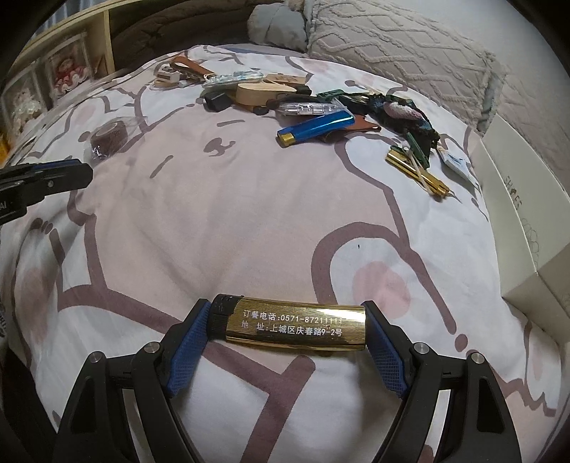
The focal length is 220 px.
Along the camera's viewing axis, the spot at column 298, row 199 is 0.16 m out.
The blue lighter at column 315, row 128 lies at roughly 0.20 m from the camera.
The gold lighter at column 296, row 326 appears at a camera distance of 0.10 m.
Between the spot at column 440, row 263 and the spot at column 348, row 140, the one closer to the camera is the spot at column 440, row 263.
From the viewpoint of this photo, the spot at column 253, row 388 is 0.08 m away.
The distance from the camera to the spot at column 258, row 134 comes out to 0.21 m.
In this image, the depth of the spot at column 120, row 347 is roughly 0.08 m.
